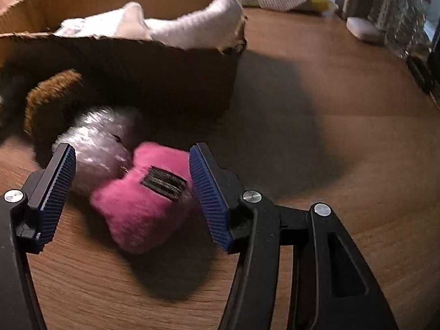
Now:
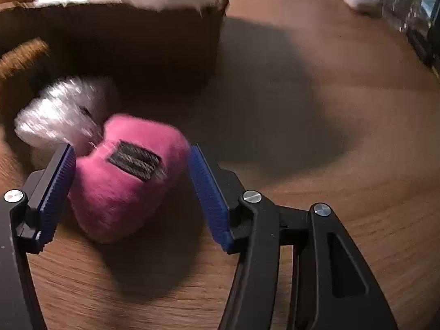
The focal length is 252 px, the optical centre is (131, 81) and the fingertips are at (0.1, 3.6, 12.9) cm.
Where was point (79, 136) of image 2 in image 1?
[113, 161]
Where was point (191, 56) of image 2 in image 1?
[210, 90]
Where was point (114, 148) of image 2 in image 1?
[146, 172]
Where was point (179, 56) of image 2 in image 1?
[199, 89]
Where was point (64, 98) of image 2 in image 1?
[98, 126]
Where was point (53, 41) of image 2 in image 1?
[84, 71]
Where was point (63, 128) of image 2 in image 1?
[99, 154]
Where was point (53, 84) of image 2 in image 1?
[87, 113]
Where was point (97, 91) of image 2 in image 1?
[127, 121]
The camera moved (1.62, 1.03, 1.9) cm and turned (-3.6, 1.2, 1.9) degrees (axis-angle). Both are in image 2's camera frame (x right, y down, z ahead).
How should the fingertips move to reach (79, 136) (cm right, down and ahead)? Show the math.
Same point in image 1: (113, 161)
Lens distortion: small
Corrected for the turn = (113, 161) rotated by (3.6, -1.2, -1.9) degrees = (110, 145)
Parallax in x = 110 - 79 = 31 px
Pixels from centre = 110 - 131 = -21 px
Depth = (focal length * move right - pixels from centre * move ahead) / parallax = (252 * 1.62 - (-21) * 1.9) / 31 = (408.24 - (-39.9)) / 31 = 448.14 / 31 = 14.5 cm
Right of the camera: about -3.1 cm
Down from the camera: about 3.3 cm
Offset = (right, down, depth) - fingertips = (-3.1, 3.3, 14.5) - (0.1, 3.6, 12.9) = (-3.2, -0.3, 1.6) cm
Would the fingertips close on that exact spot? no
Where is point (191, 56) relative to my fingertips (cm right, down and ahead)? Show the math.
Same point in image 1: (210, 90)
Lens distortion: small
Corrected for the turn = (210, 90) rotated by (3.6, -1.2, -1.9) degrees = (204, 72)
Parallax in y = 72 - 56 = 16 px
Pixels from centre = 72 - 81 = -9 px
Depth = (focal length * move down - pixels from centre * move ahead) / parallax = (252 * 1.03 - (-9) * 1.9) / 16 = (259.56 - (-17.1)) / 16 = 276.66 / 16 = 17.3 cm
Right of the camera = (x - centre x) * depth / focal length = (191 - 131) * 17.3 / 252 = 4.1 cm
Down from the camera = (y - centre y) * depth / focal length = (56 - 81) * 17.3 / 252 = -1.7 cm
Offset = (right, down, depth) - fingertips = (4.1, -1.7, 17.3) - (0.1, 3.6, 12.9) = (4.0, -5.3, 4.4) cm
Would the fingertips close on that exact spot? no
